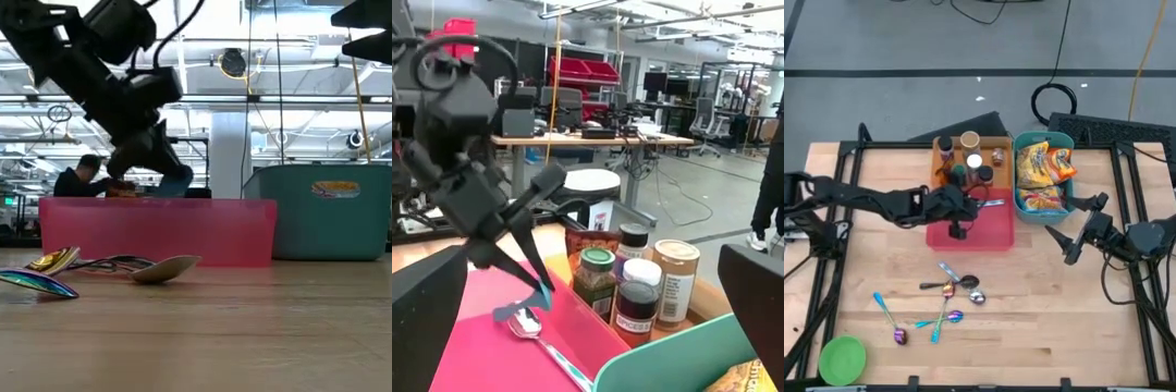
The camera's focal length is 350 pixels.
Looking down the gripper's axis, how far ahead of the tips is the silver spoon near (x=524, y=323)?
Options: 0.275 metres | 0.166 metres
0.275 metres
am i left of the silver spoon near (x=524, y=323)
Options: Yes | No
No
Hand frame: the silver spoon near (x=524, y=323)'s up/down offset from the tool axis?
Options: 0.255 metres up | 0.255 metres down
0.255 metres down
